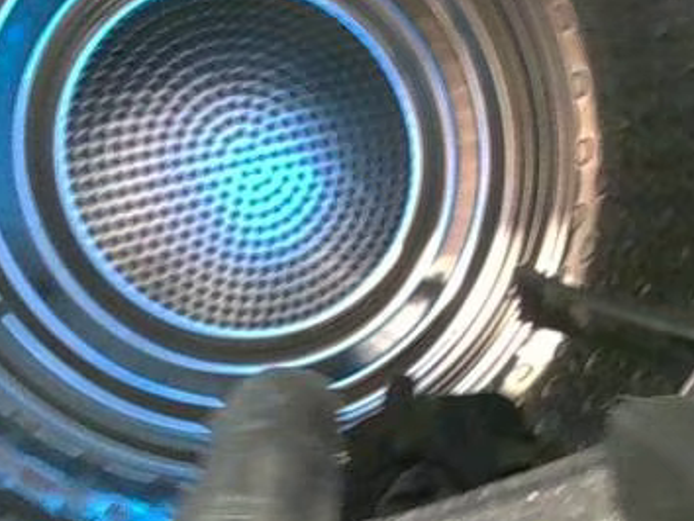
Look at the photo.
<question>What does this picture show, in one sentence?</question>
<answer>It shows a close-up of a round, shiny metal object with a dotted centre, with dark gripper-like parts in front of it.</answer>
<question>How much distance separates the camera from the point at [246, 155]? A rough figure will do.</question>
<answer>about 30in</answer>
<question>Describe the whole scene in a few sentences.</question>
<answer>A shiny round metal object with concentric rings and a dotted, mesh-like centre fills much of the view. Blue light reflects off its centre and left side, and a dark textured surface lies to the right. Dark, blurry parts that look like a gripper reach in along the bottom.</answer>
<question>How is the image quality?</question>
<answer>Somewhat blurry, with bright reflections.</answer>
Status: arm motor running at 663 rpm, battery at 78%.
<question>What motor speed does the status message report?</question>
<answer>The arm motor is running at 663 rpm.</answer>
